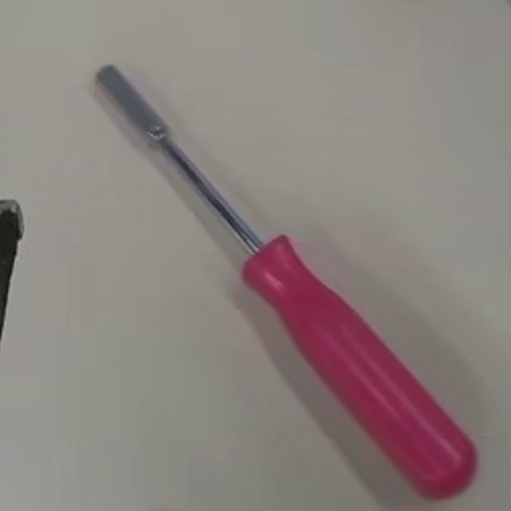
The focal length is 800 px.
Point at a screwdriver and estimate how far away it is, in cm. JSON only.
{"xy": [435, 455], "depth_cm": 20.8}
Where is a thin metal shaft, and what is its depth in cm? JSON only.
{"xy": [130, 101], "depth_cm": 27.3}
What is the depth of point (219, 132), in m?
0.269
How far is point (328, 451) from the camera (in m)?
0.225
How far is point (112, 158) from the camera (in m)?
0.266
